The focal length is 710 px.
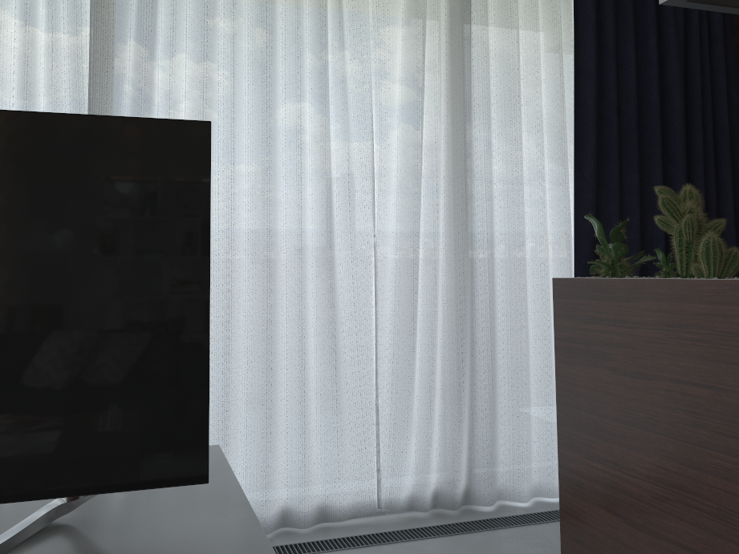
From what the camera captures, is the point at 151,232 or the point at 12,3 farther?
the point at 12,3

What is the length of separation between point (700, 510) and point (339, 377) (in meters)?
1.41

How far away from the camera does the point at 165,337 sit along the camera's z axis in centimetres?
136

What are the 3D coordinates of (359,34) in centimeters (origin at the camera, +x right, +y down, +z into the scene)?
(-4, -101, 286)

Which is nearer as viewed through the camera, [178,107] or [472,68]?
[178,107]

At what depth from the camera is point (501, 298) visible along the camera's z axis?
3.13m

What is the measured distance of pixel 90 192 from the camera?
1312mm

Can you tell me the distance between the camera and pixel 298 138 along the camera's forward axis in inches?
110

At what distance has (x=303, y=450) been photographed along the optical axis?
2.79 meters

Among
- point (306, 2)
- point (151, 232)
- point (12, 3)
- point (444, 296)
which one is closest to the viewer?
point (151, 232)

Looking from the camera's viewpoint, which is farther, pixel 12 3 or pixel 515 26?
pixel 515 26

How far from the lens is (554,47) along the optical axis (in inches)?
124

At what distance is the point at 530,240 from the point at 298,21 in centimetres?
138

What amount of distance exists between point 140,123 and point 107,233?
221 millimetres

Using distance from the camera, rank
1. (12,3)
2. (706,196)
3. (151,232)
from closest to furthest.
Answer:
(151,232)
(12,3)
(706,196)

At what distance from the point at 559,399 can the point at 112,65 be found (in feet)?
6.46

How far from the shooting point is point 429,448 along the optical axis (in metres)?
2.96

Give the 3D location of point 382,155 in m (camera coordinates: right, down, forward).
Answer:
(0.05, -0.50, 2.90)

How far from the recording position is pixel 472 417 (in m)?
3.06

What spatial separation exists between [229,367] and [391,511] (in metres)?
0.92

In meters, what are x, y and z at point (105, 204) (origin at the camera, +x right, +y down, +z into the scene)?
(-0.50, -0.14, 1.32)

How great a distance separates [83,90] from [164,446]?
1696mm

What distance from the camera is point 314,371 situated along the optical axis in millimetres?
2848
